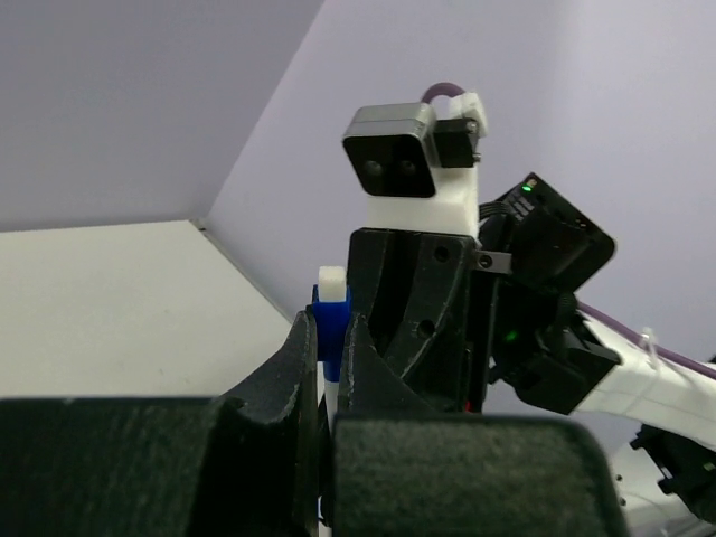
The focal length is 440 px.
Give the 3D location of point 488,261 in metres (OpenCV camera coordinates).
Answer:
(0.062, -0.005, 0.205)

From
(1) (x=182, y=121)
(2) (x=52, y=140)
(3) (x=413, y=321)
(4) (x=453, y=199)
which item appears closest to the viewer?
(3) (x=413, y=321)

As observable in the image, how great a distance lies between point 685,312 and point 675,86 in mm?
316

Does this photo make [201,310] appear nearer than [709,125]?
No

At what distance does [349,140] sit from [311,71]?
690 millimetres

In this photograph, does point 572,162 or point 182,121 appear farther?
point 182,121

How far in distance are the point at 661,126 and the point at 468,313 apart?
58.2 centimetres

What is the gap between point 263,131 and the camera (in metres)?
0.88

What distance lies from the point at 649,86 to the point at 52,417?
763 mm

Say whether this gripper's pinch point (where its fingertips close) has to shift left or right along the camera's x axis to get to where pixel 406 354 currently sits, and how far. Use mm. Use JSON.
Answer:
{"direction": "right", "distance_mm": 27}

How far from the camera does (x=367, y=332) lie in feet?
0.40

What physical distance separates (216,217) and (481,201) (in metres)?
0.57

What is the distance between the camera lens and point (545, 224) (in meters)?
0.25

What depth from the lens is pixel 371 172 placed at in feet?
0.72

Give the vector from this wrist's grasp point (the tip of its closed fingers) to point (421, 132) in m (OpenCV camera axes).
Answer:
(0.035, -0.079, 0.044)

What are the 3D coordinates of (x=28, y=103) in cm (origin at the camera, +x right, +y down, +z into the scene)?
(-39.9, -20.4, 52.7)

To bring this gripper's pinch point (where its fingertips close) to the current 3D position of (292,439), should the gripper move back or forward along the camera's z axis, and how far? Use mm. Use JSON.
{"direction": "back", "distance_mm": 96}

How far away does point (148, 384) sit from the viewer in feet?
1.85

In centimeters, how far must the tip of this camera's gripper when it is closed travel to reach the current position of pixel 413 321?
4.9

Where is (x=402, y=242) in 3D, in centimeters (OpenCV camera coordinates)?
(2.2, -1.4, 21.2)

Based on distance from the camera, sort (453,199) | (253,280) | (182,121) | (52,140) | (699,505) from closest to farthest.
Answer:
1. (453,199)
2. (699,505)
3. (52,140)
4. (182,121)
5. (253,280)

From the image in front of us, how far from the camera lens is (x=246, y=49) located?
0.72m

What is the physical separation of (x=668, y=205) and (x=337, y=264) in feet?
1.78

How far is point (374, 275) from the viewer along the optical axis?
203 mm

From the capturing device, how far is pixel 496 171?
705mm

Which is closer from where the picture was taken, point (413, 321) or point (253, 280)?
point (413, 321)

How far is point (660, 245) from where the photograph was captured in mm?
625
